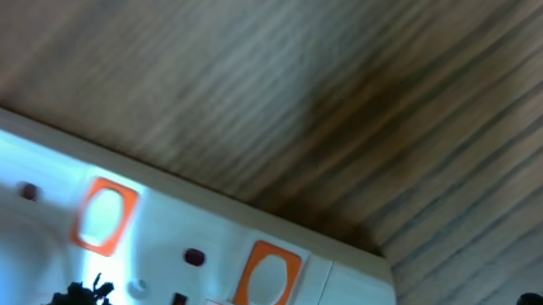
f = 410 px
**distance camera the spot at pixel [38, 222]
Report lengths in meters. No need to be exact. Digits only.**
0.13

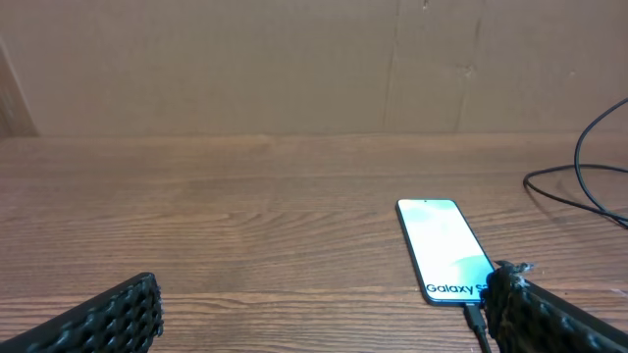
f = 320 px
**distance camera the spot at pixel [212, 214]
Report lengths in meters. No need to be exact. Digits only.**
0.40

